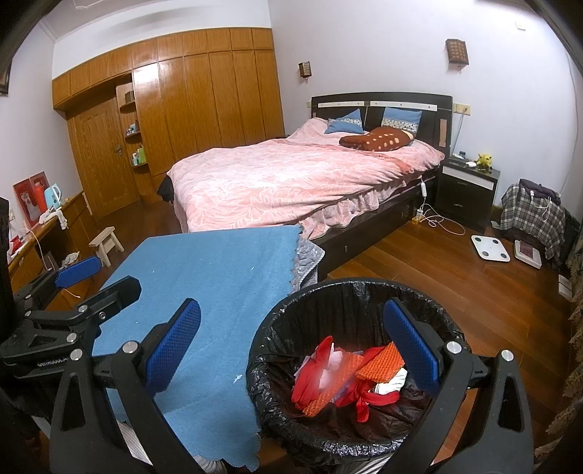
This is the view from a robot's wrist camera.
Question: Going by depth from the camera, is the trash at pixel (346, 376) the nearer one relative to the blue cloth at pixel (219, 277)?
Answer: yes

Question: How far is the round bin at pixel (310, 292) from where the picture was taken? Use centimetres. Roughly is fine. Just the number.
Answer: 41

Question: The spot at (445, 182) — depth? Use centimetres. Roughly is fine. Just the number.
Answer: 142

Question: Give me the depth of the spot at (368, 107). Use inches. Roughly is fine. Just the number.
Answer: 80

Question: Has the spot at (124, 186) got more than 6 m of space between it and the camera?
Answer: no

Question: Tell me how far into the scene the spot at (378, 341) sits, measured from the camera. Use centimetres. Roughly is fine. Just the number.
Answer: 41

